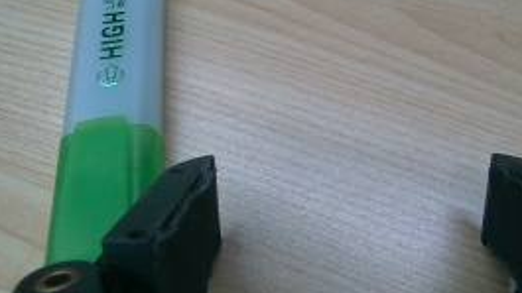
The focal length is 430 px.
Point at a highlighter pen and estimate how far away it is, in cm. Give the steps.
Position in the image: (111, 162)
Endpoints: (68, 98), (162, 110)
Apparent size = sqrt((162 - 68)**2 + (110 - 98)**2) = 95 px
True size ~ 2.5 cm
Distance from the camera = focal length * true size / apparent size = 430 * 2.5 / 95 = 11.3 cm
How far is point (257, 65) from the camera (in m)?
0.14
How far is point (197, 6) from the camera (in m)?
0.15
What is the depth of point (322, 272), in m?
0.10
